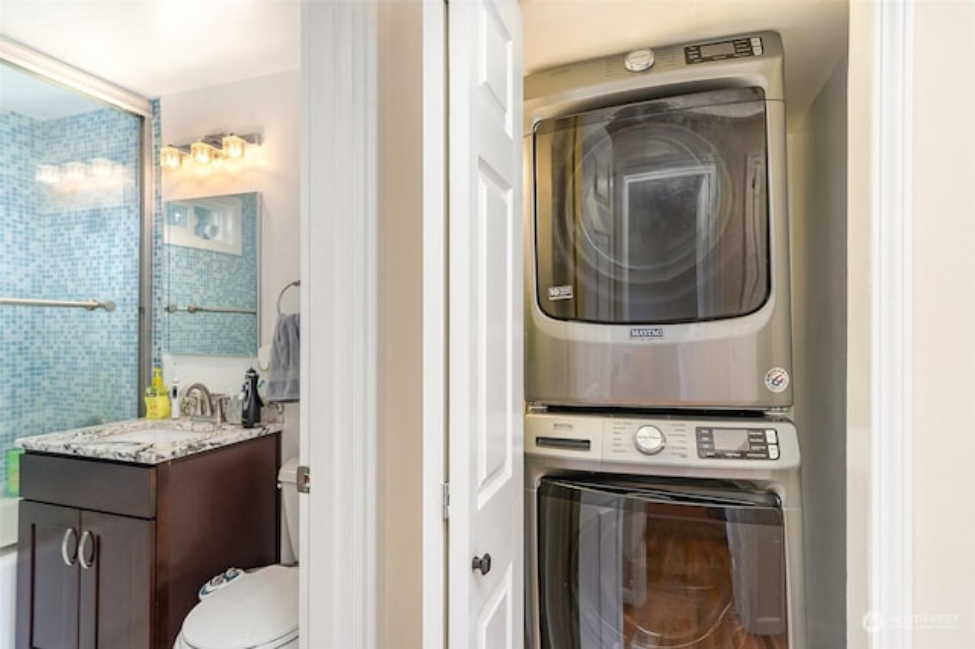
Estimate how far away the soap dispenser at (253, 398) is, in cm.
208.2
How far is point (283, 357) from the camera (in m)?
1.95
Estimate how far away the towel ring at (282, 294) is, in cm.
212.7
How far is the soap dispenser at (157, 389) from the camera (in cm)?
228.7
